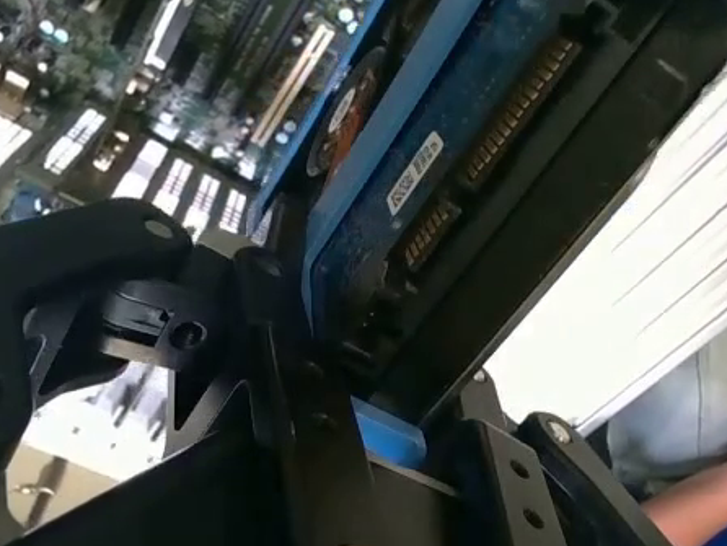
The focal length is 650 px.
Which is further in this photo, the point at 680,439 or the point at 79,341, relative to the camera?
the point at 680,439

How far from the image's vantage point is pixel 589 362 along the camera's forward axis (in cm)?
57.2

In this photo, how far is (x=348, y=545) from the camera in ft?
0.229

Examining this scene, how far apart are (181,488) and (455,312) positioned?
5.4cm

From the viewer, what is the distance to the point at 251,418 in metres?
0.090

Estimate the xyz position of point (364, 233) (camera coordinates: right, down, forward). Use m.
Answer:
(0.000, -0.007, 0.125)

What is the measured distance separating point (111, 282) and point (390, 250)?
0.153 ft

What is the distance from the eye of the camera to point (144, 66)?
12.97 inches

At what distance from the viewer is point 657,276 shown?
0.518 m

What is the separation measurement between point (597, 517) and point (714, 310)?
0.496 meters

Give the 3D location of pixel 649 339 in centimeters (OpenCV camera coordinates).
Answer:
(24.0, 5.7, 55.8)

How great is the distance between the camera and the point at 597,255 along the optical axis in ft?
1.655

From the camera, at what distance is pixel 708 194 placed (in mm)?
475

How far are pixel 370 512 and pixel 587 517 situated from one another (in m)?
0.052

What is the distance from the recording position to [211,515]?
0.243ft

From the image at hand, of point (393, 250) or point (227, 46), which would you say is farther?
point (227, 46)

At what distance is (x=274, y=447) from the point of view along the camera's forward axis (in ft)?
0.262

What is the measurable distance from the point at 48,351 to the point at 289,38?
329 mm

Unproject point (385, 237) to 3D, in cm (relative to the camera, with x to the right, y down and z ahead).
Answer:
(0.4, -0.6, 11.7)

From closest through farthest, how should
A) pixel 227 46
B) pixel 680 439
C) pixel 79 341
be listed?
pixel 79 341
pixel 227 46
pixel 680 439

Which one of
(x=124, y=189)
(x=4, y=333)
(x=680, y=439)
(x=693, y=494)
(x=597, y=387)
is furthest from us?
(x=680, y=439)

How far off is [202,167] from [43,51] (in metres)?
0.119

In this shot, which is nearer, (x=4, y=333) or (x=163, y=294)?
(x=4, y=333)
